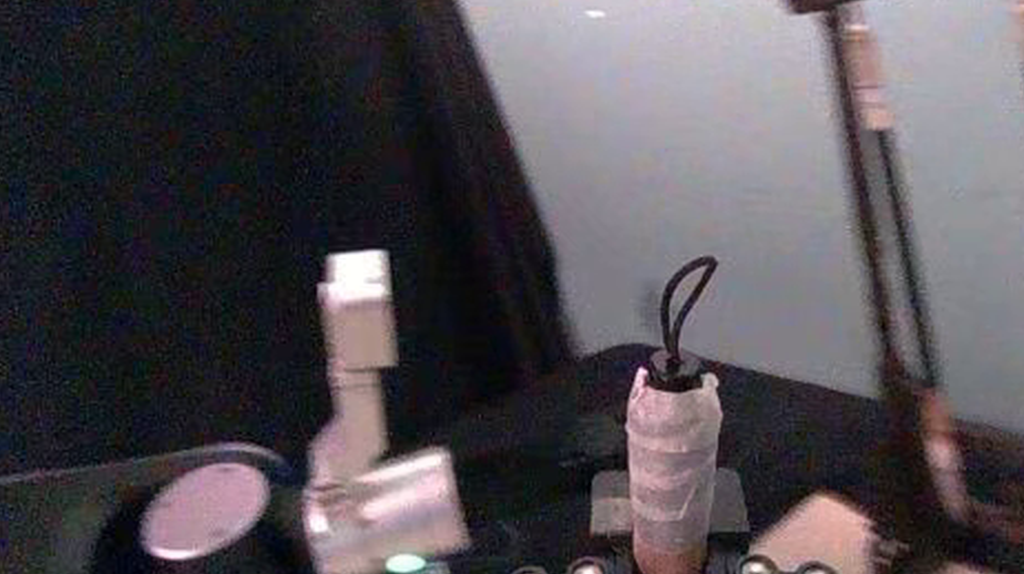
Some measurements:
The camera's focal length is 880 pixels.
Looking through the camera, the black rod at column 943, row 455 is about 44.9 cm away.
